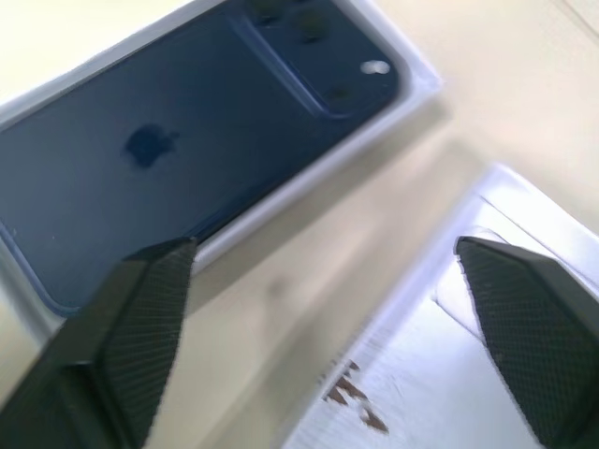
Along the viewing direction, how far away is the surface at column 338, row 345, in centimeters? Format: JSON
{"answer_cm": 13.6}
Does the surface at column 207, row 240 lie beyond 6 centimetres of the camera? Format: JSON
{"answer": true}
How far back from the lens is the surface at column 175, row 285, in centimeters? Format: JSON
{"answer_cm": 8.5}
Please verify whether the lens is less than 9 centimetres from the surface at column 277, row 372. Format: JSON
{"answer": false}
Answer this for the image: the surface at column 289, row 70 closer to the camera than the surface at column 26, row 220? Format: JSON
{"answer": false}
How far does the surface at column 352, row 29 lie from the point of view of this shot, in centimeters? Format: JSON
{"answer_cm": 15.1}
